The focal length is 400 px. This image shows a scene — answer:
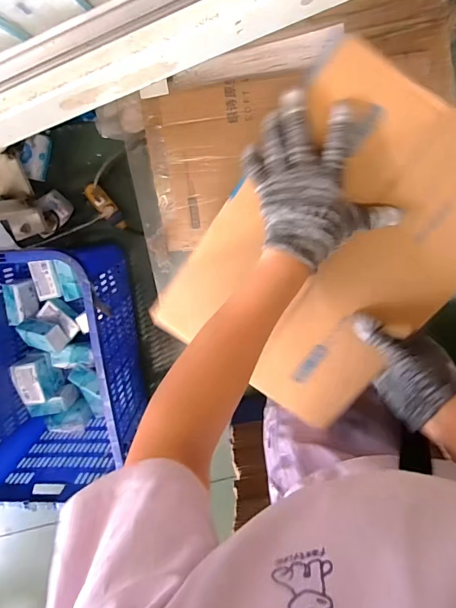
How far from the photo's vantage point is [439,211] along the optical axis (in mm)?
392

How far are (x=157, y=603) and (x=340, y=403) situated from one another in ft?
1.056

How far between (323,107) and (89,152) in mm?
989

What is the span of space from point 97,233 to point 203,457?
1.057 m

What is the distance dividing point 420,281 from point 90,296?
737mm

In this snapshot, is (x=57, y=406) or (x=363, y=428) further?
(x=57, y=406)

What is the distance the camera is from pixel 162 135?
2.201ft

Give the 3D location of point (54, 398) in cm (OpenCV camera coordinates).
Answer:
(-57.0, 30.2, 135.7)

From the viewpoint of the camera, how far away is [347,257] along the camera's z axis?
1.437 ft

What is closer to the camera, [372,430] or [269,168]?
[269,168]

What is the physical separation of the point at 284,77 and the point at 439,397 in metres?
0.529

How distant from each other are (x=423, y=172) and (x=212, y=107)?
1.341 ft

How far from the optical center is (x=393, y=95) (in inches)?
13.74

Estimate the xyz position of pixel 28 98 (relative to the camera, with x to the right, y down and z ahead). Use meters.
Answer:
(-0.184, -0.191, 0.347)

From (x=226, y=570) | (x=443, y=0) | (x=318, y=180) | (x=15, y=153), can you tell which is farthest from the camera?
(x=15, y=153)

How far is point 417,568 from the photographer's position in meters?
0.220

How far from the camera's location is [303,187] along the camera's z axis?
364 millimetres

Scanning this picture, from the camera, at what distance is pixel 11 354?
4.262 ft

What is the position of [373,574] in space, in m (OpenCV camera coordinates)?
(0.074, 0.135, 0.221)

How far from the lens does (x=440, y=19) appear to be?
22.67 inches

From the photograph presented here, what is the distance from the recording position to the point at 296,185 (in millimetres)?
365

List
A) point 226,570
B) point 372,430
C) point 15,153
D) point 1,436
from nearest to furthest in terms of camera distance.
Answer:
point 226,570, point 372,430, point 15,153, point 1,436

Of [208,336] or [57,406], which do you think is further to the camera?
[57,406]
